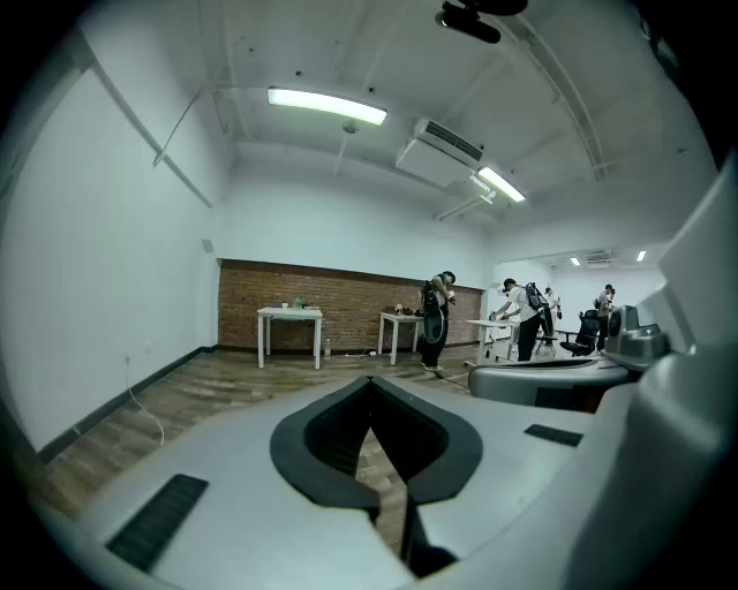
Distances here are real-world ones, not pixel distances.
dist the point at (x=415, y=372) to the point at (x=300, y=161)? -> They're about 3.812 m apart.
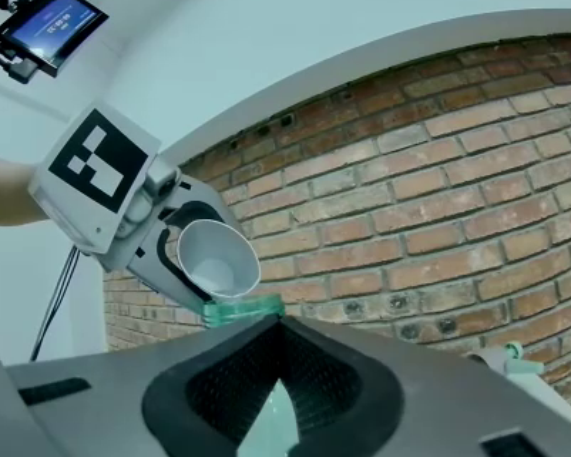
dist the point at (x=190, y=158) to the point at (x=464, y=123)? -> They're about 0.862 m apart.
